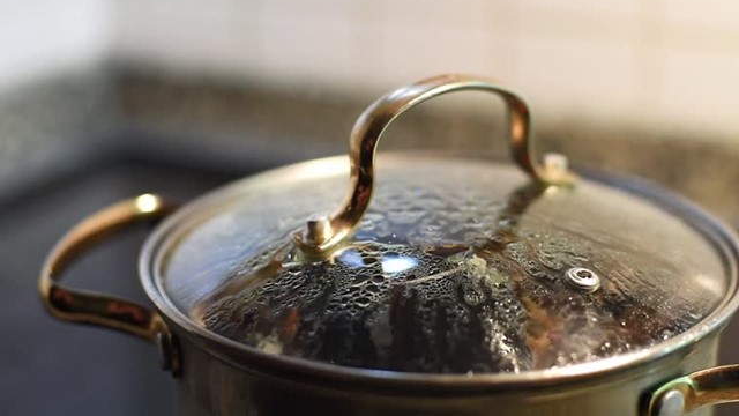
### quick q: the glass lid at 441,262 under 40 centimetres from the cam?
No.

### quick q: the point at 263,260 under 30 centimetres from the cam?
No.

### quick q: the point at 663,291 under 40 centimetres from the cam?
No.

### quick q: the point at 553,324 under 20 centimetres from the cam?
No.

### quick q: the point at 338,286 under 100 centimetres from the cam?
Yes.

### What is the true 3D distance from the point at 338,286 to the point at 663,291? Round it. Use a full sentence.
A string stretched from the point at 338,286 to the point at 663,291 would measure 5 inches.

